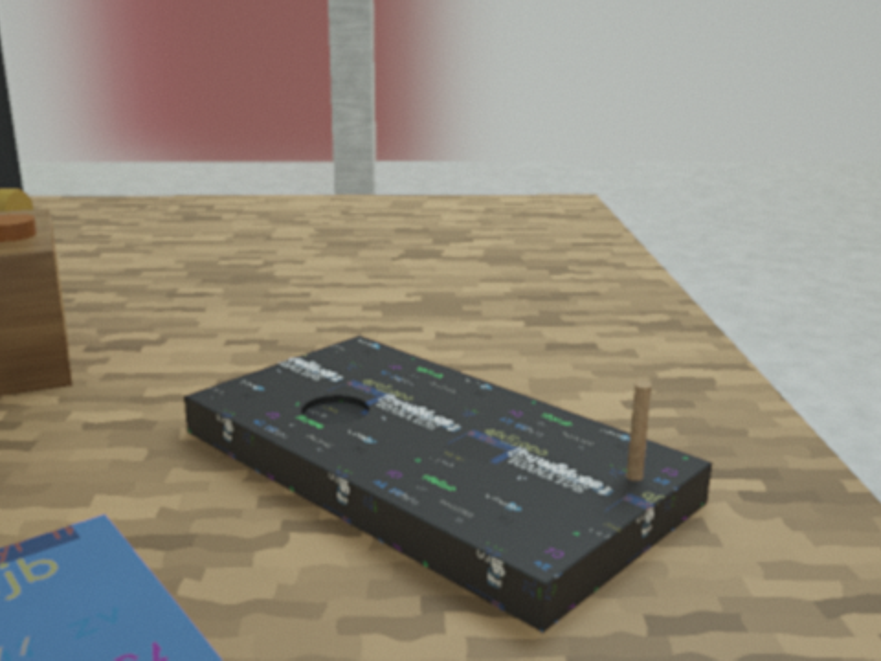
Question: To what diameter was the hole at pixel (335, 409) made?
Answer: 28 mm

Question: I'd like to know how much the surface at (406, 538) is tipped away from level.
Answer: 90°

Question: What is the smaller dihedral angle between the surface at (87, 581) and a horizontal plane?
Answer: 0°

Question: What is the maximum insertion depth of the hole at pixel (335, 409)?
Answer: 4 mm

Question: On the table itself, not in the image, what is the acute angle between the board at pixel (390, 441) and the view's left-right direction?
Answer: 43°

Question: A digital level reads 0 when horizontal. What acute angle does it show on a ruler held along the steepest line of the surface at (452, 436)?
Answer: 0°

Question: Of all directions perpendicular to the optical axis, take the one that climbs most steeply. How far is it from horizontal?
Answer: 70°

